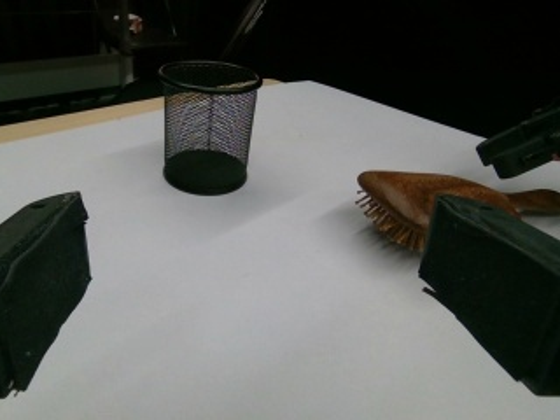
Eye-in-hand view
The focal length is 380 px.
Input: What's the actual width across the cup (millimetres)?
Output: 75 millimetres
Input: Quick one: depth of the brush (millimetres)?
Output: 289 millimetres
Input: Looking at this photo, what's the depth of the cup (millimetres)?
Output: 314 millimetres
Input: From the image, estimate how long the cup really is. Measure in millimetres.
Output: 126 millimetres
